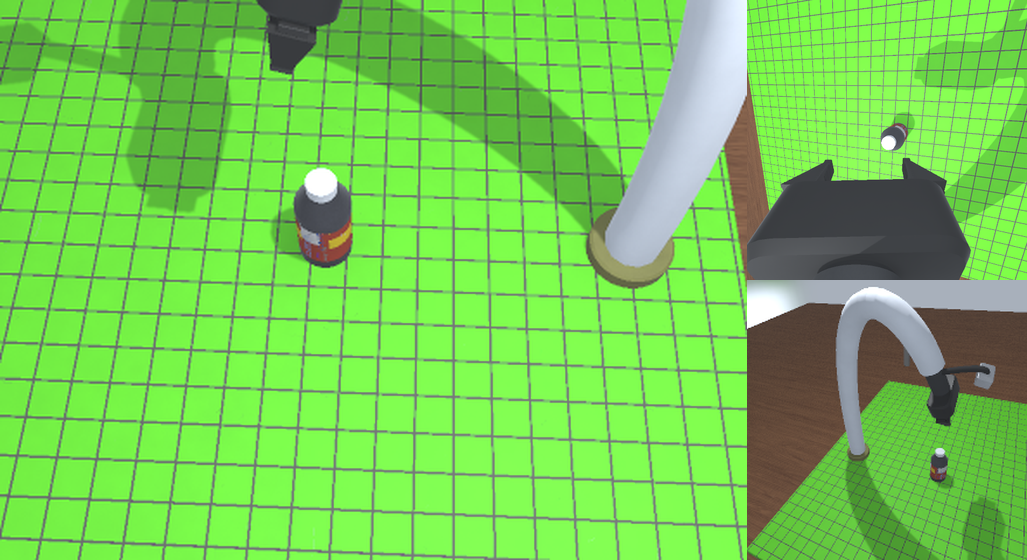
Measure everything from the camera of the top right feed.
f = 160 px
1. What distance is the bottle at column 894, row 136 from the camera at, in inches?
13.7 in
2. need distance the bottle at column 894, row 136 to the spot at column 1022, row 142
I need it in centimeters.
31.0 cm
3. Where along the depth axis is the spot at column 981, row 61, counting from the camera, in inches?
14.7 in
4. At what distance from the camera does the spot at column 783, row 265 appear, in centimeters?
7.0 cm
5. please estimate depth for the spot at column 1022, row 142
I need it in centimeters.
39.2 cm
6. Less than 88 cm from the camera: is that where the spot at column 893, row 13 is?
yep
